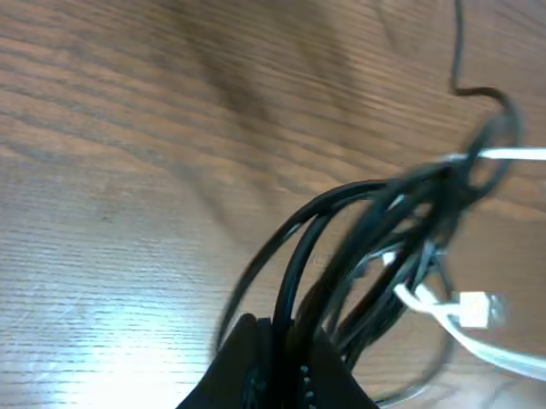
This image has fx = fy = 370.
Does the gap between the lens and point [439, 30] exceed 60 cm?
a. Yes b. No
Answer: b
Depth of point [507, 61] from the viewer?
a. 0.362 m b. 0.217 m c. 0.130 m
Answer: a
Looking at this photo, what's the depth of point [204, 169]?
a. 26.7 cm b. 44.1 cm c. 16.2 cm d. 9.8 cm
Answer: a
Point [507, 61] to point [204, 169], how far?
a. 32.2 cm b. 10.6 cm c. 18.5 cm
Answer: a
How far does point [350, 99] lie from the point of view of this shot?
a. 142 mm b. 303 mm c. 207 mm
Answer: b
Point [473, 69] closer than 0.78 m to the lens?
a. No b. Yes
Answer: b
